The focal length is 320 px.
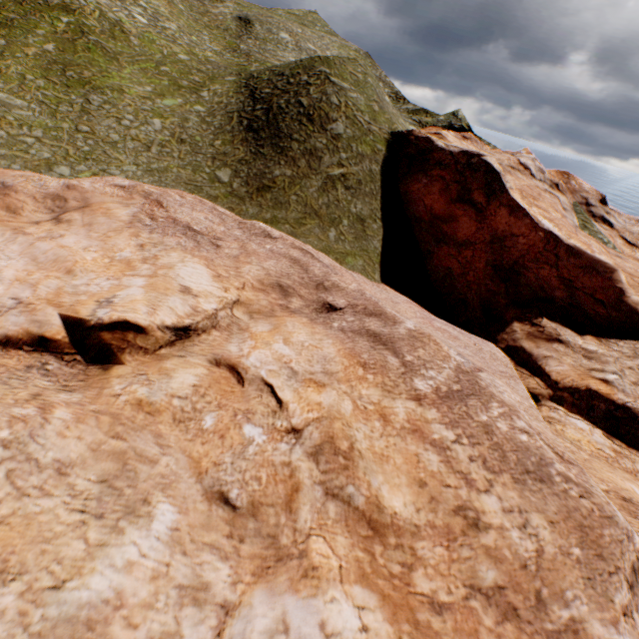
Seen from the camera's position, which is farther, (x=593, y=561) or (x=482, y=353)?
(x=482, y=353)

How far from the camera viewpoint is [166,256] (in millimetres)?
16641

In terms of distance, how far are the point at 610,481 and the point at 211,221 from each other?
24.4 metres

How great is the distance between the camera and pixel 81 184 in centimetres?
1925

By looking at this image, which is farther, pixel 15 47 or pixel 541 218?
pixel 15 47

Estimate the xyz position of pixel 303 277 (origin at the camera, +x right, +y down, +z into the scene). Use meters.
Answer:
(-0.95, -2.45, 18.45)

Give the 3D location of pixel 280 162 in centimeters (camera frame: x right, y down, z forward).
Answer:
(-318, -1268, 2577)

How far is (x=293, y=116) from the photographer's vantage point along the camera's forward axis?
91.0ft

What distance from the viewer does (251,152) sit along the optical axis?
26281mm

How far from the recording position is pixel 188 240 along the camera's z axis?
18078mm

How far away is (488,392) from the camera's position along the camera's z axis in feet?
44.7

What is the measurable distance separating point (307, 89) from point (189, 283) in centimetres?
2382

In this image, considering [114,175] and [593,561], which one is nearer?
[593,561]

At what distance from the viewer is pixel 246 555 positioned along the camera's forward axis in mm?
9047

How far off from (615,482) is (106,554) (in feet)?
62.7

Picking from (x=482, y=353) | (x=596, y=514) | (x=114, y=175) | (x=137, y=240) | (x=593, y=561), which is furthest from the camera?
(x=114, y=175)

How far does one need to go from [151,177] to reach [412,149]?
21.6 m

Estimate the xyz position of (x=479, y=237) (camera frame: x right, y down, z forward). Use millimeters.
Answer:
(12163, -6252, 24250)

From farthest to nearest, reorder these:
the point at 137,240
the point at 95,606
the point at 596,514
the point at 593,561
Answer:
the point at 137,240 > the point at 596,514 > the point at 593,561 > the point at 95,606

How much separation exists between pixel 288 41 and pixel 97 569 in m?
66.1

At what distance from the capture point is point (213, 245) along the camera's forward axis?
18.4 metres

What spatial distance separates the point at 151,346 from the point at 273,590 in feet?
31.5

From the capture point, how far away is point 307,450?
11523 mm
